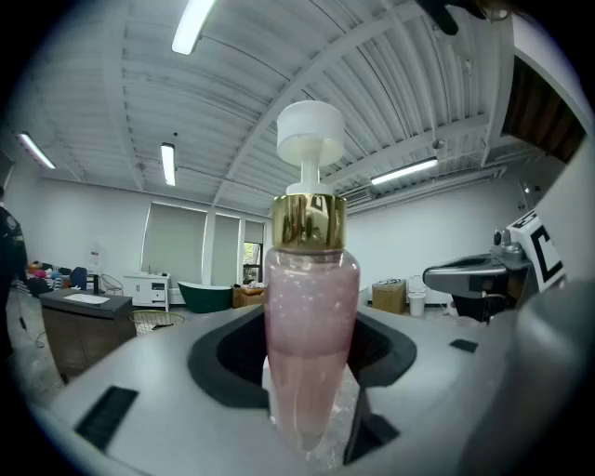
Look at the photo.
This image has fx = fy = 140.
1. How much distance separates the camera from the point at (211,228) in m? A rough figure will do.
3.5
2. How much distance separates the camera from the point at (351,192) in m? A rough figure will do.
3.1
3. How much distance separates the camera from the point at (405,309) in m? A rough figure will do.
2.4
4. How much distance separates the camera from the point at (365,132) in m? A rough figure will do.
1.6
